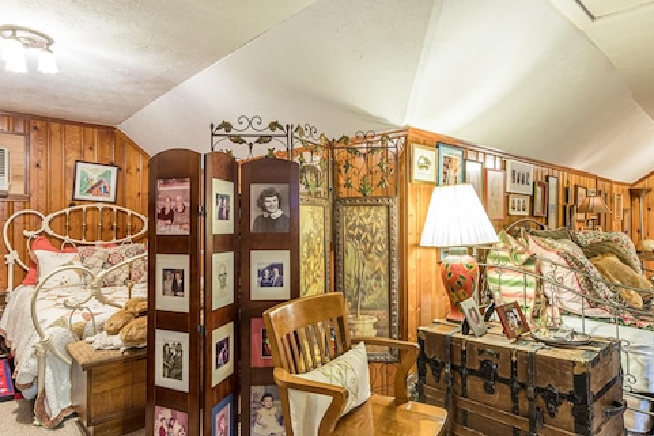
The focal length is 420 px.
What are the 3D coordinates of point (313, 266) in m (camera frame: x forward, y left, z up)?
(2.66, 0.09, -0.31)

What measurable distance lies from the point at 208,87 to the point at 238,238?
182 centimetres

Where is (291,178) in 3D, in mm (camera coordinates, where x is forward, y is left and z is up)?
(2157, 185, 203)

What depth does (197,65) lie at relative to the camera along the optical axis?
3199 millimetres

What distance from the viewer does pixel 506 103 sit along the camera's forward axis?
325cm

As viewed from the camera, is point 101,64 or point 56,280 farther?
point 56,280

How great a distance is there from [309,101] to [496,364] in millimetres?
2093

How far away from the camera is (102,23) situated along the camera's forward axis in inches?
99.5

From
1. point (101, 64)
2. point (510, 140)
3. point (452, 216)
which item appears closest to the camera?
point (452, 216)

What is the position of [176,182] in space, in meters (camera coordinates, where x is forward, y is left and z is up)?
(1.93, 0.70, 0.16)

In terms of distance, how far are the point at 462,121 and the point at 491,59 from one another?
0.58 metres

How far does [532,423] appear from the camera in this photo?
6.55 feet

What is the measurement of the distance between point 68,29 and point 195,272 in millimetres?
1907

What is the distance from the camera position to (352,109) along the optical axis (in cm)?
293

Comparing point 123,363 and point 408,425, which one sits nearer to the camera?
point 408,425

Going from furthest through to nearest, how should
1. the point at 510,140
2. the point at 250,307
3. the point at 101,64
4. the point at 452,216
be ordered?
the point at 510,140, the point at 101,64, the point at 452,216, the point at 250,307

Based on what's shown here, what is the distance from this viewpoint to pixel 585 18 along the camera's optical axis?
8.52 feet

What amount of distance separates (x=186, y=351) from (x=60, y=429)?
1.40 meters

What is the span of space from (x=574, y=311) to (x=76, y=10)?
3645mm

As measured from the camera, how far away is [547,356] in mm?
1961

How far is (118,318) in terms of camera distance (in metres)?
2.65

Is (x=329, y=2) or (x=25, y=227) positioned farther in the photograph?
(x=25, y=227)

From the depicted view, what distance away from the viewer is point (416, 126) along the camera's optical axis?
2977 millimetres
